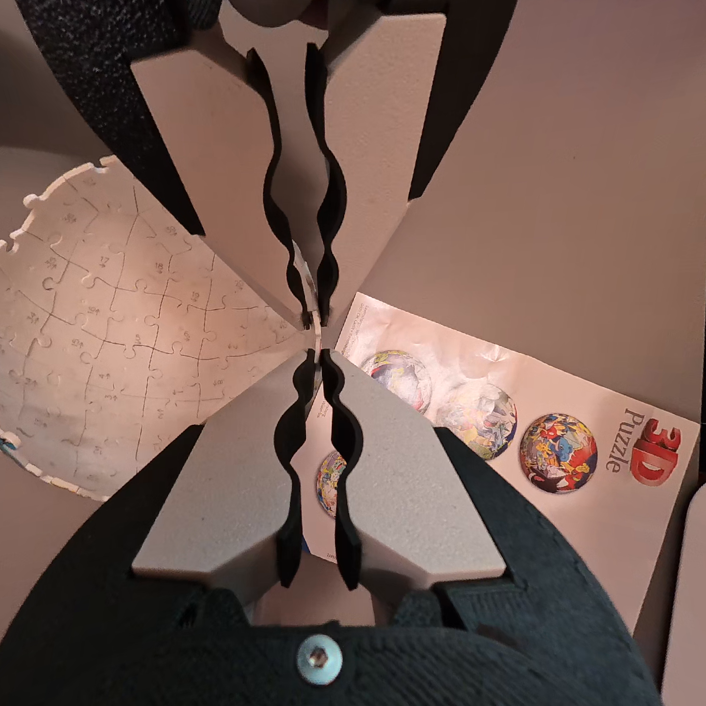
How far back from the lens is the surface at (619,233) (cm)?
25 cm, roughly.
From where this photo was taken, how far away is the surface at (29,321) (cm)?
Roughly 15 cm from the viewpoint.
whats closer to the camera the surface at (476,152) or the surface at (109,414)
The surface at (109,414) is in front.
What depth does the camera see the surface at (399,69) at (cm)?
About 9 cm.
